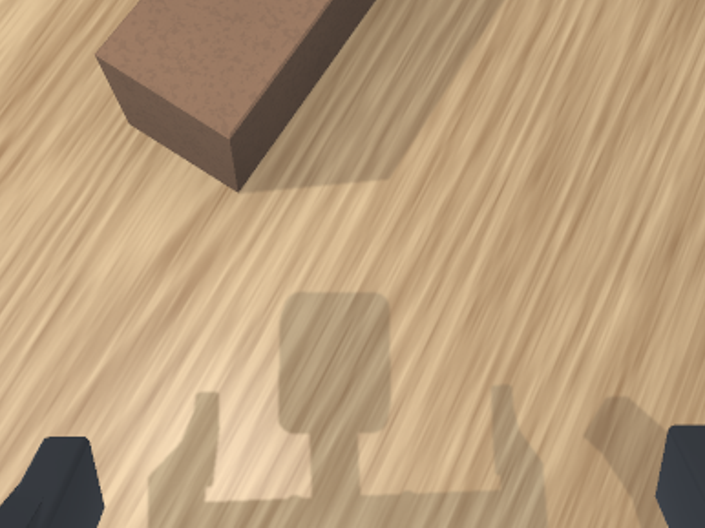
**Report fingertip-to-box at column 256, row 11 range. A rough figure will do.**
16cm

